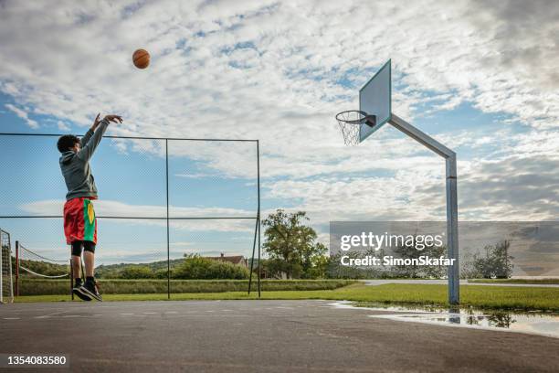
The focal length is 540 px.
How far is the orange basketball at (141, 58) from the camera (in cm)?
914.8
